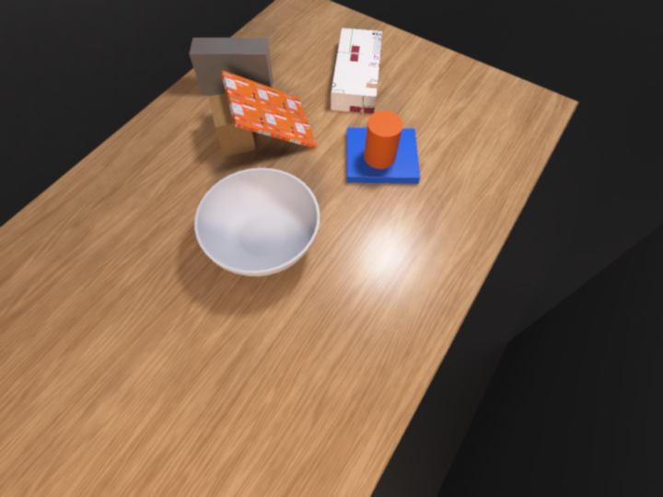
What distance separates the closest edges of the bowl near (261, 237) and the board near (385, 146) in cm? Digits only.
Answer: 7.5
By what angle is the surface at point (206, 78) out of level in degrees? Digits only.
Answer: 90
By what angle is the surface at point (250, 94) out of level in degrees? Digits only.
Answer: 35
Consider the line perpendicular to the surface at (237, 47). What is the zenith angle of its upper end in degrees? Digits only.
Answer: 0
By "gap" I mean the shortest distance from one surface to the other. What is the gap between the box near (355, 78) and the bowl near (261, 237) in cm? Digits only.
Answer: 17.4
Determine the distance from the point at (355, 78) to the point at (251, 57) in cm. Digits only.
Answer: 15.8
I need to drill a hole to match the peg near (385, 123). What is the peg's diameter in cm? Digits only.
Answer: 4.6
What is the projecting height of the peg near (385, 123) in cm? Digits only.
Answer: 6.3
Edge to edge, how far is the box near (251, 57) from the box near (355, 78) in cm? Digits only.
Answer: 9.7
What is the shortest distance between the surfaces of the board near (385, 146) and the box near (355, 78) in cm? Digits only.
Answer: 4.2
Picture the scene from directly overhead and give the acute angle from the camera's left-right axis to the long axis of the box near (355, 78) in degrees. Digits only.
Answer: 83
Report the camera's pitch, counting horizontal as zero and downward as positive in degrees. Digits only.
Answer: 61
